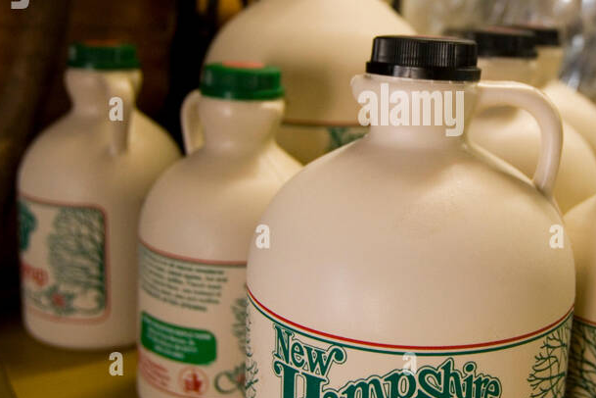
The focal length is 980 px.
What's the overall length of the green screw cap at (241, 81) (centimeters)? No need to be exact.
That's around 4 centimetres.

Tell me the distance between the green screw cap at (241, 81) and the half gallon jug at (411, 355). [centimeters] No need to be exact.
Estimated: 21 centimetres.

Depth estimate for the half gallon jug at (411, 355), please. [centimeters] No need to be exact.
Close to 39 centimetres.

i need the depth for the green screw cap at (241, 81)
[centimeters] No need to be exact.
Roughly 53 centimetres.

